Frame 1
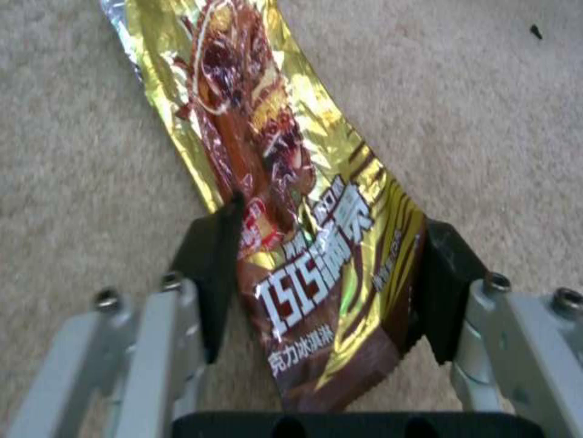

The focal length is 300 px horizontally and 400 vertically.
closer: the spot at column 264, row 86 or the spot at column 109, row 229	the spot at column 109, row 229
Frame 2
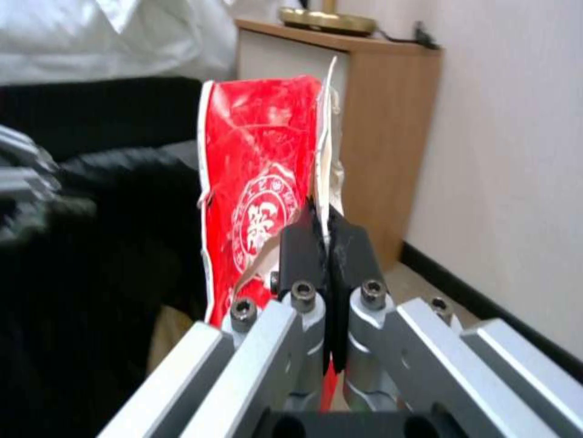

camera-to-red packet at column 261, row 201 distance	0.159 m
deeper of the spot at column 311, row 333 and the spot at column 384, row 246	the spot at column 384, row 246
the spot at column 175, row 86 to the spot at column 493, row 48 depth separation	0.163 m
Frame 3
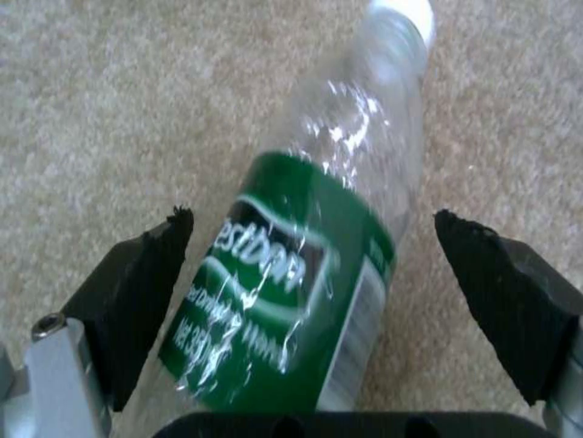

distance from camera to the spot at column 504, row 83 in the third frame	0.158 m
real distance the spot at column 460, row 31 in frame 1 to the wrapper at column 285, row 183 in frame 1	0.172 m
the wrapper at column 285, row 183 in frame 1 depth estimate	0.130 m
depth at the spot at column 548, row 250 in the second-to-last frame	0.587 m
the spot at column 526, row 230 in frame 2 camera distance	0.609 m
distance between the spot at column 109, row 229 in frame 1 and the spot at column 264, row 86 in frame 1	0.080 m
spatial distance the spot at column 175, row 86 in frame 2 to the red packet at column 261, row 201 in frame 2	0.702 m
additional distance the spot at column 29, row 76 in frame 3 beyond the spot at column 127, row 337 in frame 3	0.073 m
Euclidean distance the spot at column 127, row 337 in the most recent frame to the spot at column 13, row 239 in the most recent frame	0.091 m
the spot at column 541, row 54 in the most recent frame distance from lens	0.165 m
